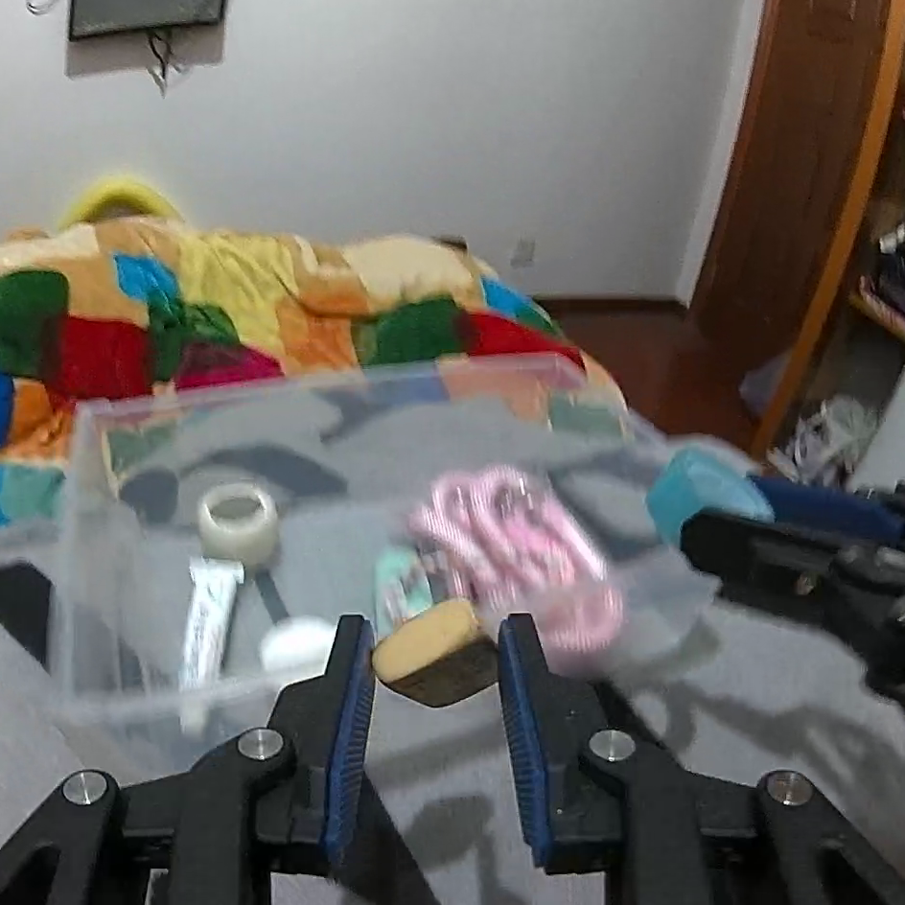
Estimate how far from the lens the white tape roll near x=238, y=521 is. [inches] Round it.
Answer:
About 11 inches.
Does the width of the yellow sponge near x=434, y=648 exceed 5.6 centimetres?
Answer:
No
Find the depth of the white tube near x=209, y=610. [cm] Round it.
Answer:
Around 23 centimetres.
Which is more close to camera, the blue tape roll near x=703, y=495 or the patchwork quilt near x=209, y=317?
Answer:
The blue tape roll, by the look of it.
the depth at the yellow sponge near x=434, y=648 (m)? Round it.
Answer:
I'd say 0.12 metres.
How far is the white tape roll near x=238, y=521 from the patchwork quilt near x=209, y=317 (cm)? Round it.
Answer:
approx 54 centimetres
